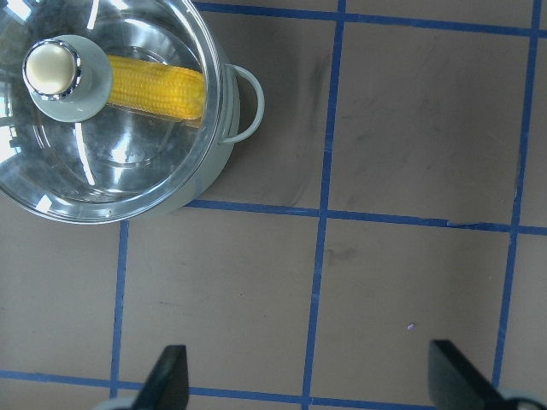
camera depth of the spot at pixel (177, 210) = 487 mm
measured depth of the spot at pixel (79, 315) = 498 mm
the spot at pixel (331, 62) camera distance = 476 mm
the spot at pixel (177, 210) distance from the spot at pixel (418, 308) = 324 mm
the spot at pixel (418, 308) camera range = 493 mm
